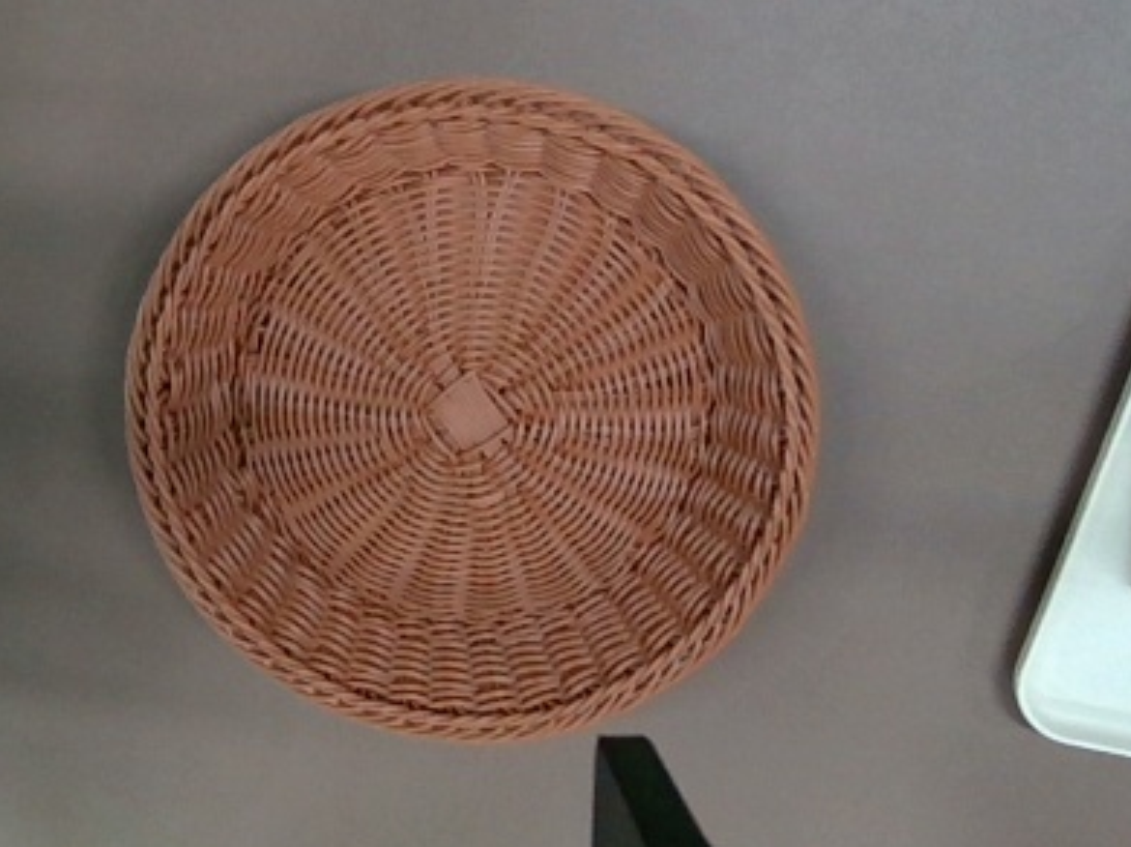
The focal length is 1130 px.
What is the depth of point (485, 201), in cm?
49.3
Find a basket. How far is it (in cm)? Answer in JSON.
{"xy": [471, 375], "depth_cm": 51.6}
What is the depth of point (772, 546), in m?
0.479
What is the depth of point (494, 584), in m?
0.541
